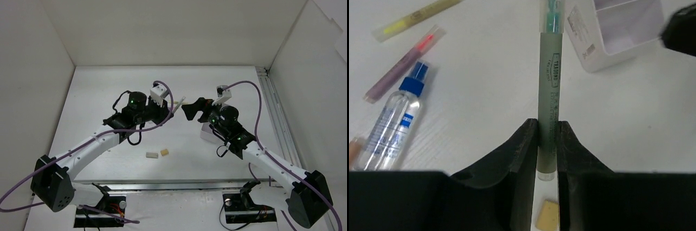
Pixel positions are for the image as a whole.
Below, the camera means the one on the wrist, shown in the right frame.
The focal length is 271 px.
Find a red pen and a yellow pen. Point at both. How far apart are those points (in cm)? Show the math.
Red pen: at (403, 63), depth ~ 31.6 cm
Yellow pen: at (417, 17), depth ~ 33.4 cm
Difference across the image ~ 6.0 cm
Depth difference = 33.4 - 31.6 = 1.8 cm
Total distance = sqrt(difference across the image**2 + depth difference**2) = sqrt(6.0**2 + 1.8**2) = 6.3 cm
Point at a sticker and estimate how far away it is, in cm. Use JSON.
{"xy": [580, 31], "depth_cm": 34.5}
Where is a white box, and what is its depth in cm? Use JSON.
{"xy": [614, 57], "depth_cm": 32.9}
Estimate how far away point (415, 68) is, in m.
0.30
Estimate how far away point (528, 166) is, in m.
0.10
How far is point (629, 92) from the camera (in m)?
0.38
